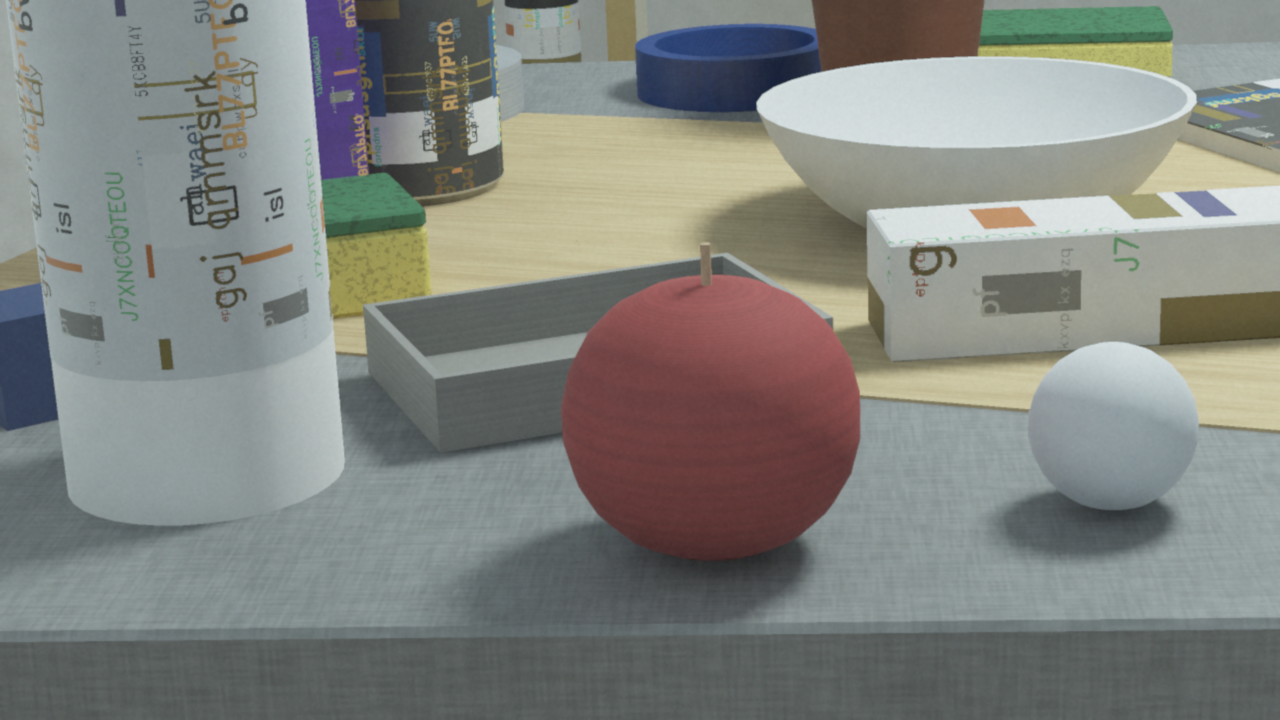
Which has the larger depth value, pixel (1145, 319) or pixel (149, 318)?
Pixel (1145, 319) is further.
Estimate depth: the sponge @ (1082, 36). Give it in millimeters. A rough figure will do.
Somewhere near 1103 mm.
Give an estimate of the distance between the bowl @ (974, 118) and the sponge @ (1082, 36). Give it in millimeters. A rough figure will do.
Estimated: 204 mm.
Let me know the depth of the bowl @ (974, 118). Give it in millimeters. A rough figure will do.
Roughly 922 mm from the viewpoint.
